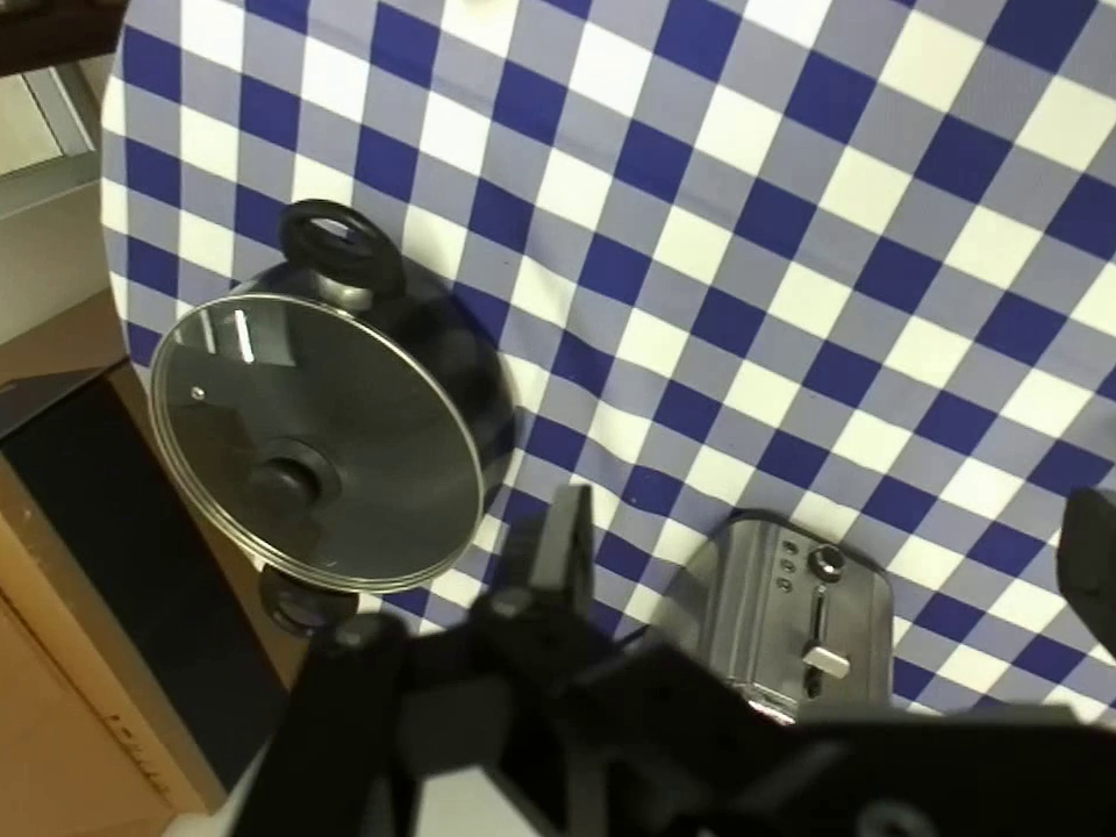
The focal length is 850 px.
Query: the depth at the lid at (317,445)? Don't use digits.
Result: fifty-seven centimetres
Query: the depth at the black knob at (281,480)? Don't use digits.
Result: fifty-four centimetres
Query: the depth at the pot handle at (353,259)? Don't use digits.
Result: fifty-two centimetres
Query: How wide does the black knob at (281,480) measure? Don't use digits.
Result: four centimetres
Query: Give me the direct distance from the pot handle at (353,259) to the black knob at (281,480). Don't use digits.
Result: fifteen centimetres
